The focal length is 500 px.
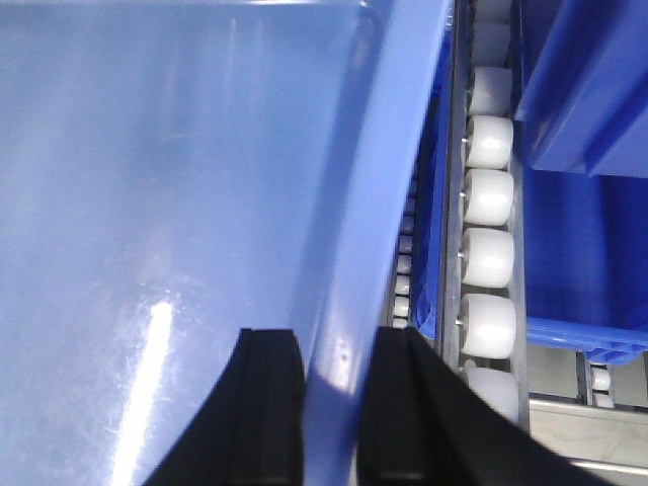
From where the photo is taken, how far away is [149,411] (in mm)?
207

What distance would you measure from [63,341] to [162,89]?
0.435 ft

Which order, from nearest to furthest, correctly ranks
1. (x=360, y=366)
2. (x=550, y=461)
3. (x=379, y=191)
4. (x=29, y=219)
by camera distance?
(x=550, y=461) < (x=360, y=366) < (x=379, y=191) < (x=29, y=219)

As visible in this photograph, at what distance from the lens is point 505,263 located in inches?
10.36

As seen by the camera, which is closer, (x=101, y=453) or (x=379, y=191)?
(x=379, y=191)

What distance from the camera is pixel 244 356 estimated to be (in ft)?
0.327

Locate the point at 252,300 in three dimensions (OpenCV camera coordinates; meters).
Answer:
(-0.031, 0.032, 0.222)

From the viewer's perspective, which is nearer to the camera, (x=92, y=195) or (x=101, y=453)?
(x=101, y=453)

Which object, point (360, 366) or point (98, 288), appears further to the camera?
point (98, 288)

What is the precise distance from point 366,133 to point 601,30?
0.115 meters

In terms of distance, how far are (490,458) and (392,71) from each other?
13.1 centimetres

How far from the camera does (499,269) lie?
0.862 ft

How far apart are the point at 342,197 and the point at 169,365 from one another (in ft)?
0.345

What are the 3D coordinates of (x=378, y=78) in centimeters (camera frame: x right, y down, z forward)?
(1.8, -5.0, 16.8)

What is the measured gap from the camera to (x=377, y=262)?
144mm

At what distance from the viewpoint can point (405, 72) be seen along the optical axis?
16.9cm

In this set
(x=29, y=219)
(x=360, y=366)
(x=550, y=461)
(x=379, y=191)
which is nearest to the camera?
(x=550, y=461)

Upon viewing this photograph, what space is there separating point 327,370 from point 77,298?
164mm

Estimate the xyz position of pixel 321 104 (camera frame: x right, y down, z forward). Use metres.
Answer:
(-0.001, -0.064, 0.260)

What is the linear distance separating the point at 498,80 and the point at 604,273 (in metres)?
0.578

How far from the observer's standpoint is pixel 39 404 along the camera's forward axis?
21.2 cm

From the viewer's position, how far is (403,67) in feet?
0.557

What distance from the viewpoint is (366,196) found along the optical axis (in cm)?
15.4
